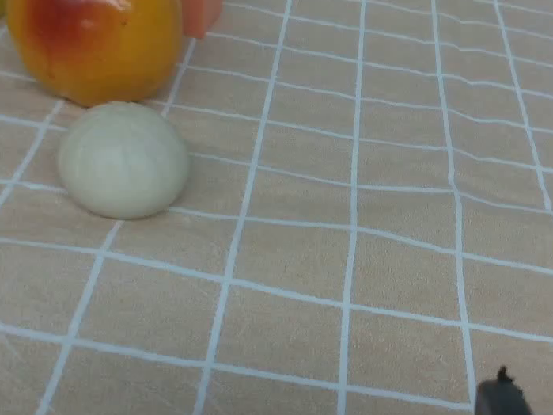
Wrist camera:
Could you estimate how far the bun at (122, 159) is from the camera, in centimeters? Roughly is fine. About 28 cm
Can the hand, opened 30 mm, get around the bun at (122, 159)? No
